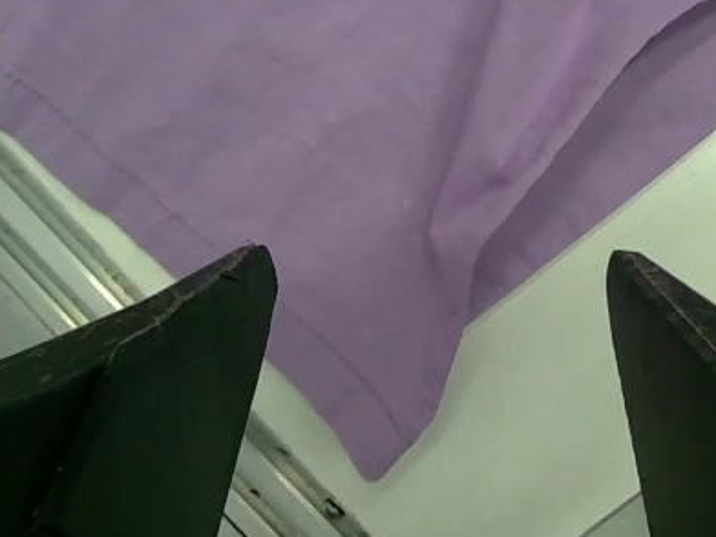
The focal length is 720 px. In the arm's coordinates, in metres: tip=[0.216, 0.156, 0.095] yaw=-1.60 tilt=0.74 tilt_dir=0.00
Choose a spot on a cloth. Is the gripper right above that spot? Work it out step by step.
Cloth: at (320, 26)
Spot straight below the gripper: (458, 201)
Gap right in the image: about -0.044 m
Gap up in the image: about 0.057 m
Image right, in the arm's axes = (cos(yaw), sin(yaw)) = (cos(-1.60), sin(-1.60)) = (-0.029, -1.000)
Image up, in the arm's axes = (-sin(yaw), cos(yaw)) = (1.000, -0.029)
Move = gap right * image right + gap up * image up = -0.044 * (-0.029, -1.000) + 0.057 * (1.000, -0.029) = (0.058, 0.042) m
Goal = tip + move = (0.216, 0.156) + (0.058, 0.042) = (0.274, 0.198) m
Length of the move = sqrt(0.058^2 + 0.042^2) = 0.072 m
Lined up (within 0.02 m)? 0.072 >= 0.02, so no
